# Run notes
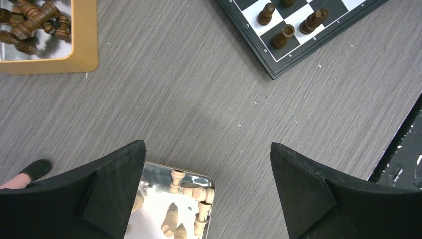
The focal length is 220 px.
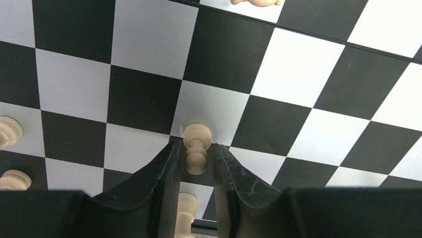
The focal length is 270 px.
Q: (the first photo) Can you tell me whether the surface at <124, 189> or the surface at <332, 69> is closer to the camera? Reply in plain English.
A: The surface at <124, 189> is nearer.
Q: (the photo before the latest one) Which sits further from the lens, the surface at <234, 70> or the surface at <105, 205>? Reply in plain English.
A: The surface at <234, 70> lies farther out.
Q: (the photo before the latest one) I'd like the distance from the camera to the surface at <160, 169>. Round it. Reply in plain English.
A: About 26 cm from the camera.
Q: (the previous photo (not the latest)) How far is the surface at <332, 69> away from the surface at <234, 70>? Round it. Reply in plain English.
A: Looks like 13 cm.
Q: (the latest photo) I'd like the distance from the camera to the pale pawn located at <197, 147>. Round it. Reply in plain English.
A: About 14 cm.
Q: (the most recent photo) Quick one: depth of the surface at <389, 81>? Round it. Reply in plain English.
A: I'd say 14 cm.
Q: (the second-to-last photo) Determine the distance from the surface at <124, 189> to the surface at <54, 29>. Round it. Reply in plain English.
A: About 25 cm.
